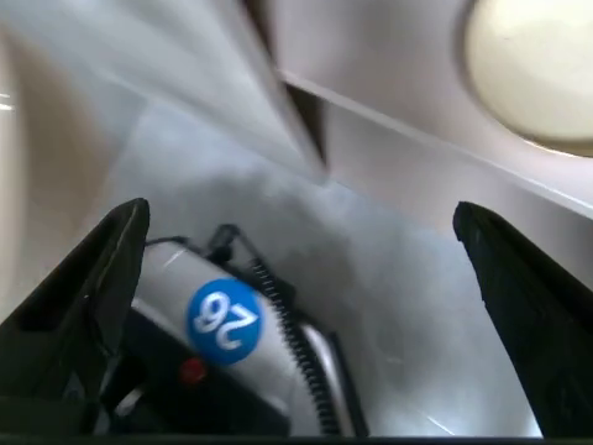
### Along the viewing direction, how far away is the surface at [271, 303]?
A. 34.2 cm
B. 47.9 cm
B.

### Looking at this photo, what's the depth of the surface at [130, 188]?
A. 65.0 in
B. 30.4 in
B.

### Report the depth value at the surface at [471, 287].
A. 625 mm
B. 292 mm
A.

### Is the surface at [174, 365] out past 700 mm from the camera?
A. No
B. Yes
A.

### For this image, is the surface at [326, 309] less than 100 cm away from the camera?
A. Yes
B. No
A.

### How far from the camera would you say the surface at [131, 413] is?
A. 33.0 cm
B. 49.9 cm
B.

